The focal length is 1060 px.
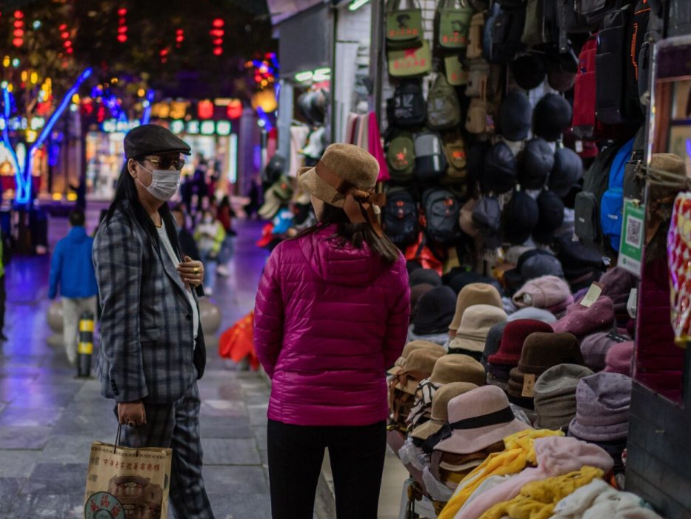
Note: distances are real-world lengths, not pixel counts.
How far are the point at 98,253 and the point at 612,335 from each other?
2274mm

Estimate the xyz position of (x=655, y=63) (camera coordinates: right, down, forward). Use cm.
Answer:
(93, -59, 326)

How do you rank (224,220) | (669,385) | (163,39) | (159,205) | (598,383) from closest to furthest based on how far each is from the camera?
(669,385) < (598,383) < (159,205) < (224,220) < (163,39)

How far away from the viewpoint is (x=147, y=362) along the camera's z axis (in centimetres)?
452

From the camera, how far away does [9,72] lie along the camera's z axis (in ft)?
82.3

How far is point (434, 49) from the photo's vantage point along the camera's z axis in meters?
8.05

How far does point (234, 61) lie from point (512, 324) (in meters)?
30.2

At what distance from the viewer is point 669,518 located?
314cm

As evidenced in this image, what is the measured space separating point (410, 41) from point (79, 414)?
153 inches

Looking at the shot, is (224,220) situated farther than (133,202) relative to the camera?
Yes

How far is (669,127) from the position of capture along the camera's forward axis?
322 centimetres

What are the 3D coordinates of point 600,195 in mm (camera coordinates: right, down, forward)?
(1076, -271, 4566)

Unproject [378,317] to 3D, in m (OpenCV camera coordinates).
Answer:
(0.12, 0.20, 3.76)

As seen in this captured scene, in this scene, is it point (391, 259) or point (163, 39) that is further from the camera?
point (163, 39)

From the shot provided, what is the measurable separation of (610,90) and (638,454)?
1.59 m

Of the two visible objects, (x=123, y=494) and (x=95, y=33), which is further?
(x=95, y=33)

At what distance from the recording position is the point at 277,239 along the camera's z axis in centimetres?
1025

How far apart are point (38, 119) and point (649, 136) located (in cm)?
3343

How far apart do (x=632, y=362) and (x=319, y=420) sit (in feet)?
3.46

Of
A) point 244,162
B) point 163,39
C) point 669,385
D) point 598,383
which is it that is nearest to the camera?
point 669,385

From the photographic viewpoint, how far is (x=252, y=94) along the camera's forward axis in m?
37.9

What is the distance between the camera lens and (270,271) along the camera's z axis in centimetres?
375

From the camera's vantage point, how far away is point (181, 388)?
15.1 feet
